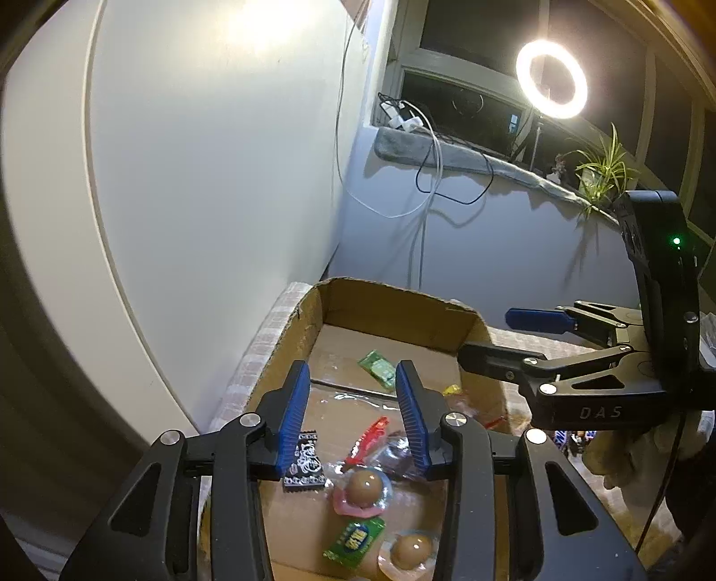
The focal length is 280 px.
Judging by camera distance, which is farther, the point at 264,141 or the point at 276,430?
the point at 264,141

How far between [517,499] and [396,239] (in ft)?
2.29

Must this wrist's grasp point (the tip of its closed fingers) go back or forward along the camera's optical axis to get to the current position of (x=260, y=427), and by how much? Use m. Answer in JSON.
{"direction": "back", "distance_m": 0.057}

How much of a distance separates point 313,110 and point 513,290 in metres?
0.72

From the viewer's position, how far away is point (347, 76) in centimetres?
34.4

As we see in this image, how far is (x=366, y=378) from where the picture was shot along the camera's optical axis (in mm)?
245

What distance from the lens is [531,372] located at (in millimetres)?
107

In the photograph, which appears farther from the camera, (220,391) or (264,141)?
(220,391)

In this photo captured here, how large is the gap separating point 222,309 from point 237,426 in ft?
0.50

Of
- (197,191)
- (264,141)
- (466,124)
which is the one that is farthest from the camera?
(466,124)

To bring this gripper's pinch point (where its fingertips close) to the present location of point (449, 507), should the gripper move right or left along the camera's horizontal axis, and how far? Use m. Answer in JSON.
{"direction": "right", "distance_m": 0.023}

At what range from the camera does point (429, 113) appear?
1.10 metres

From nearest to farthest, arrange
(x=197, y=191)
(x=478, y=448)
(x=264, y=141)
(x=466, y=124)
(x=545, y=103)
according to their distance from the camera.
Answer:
(x=478, y=448) → (x=197, y=191) → (x=264, y=141) → (x=545, y=103) → (x=466, y=124)

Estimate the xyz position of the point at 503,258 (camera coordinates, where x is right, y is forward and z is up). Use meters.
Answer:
(0.412, 0.674, 0.107)

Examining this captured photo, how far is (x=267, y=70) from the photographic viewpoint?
0.494 feet

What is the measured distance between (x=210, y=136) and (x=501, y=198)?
26.28 inches

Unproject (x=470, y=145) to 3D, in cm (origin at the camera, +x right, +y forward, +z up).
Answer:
(58.6, 113.6, 76.2)

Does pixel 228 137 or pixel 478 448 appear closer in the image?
pixel 478 448

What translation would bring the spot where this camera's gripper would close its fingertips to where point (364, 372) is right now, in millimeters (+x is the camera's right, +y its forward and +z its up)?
(10, 120, -35)

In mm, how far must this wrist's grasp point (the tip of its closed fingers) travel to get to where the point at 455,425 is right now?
66

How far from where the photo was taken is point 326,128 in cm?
34.1

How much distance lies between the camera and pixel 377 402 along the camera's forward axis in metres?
0.23

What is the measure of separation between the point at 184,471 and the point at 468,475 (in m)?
0.08

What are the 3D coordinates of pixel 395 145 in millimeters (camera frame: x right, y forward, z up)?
(99, 565, 351)

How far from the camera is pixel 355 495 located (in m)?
0.15

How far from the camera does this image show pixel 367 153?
59.2 centimetres

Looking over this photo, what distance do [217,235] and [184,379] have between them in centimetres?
10.3
